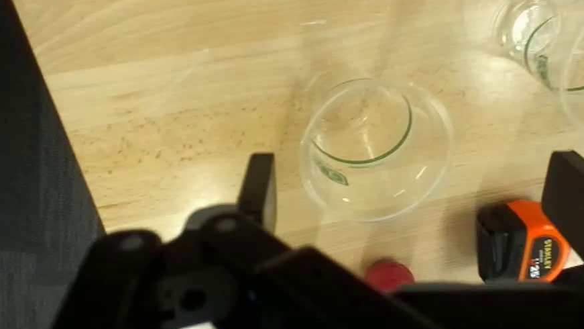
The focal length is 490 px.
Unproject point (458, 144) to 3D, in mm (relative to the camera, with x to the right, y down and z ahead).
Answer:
(146, -17, 420)

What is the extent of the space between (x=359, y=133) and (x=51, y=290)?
1.436 m

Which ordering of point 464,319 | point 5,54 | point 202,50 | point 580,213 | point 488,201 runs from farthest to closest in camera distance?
point 5,54 → point 488,201 → point 202,50 → point 580,213 → point 464,319

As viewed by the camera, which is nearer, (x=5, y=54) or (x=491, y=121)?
(x=491, y=121)

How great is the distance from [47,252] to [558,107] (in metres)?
1.464

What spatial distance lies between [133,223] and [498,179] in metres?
0.323

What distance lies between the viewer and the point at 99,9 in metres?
0.352

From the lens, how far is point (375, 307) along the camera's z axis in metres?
0.079

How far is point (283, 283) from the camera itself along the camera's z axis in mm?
88

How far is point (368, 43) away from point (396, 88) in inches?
1.76

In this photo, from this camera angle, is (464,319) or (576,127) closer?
(464,319)

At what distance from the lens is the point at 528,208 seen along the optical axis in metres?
0.441

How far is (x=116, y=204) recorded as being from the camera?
41.4 cm

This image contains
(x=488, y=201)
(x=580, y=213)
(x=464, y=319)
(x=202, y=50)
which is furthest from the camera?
(x=488, y=201)

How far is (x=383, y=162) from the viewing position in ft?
1.380

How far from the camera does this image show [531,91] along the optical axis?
0.410 metres

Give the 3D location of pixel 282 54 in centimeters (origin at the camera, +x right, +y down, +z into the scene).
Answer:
(-0.7, -8.4, 37.6)

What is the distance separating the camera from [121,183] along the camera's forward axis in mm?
406

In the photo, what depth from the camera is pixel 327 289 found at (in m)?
0.085

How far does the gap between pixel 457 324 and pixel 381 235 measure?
0.376 m

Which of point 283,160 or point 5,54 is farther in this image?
point 5,54

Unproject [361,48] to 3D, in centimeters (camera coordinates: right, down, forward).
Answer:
(5.4, -9.1, 37.9)

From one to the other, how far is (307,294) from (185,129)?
0.323 metres
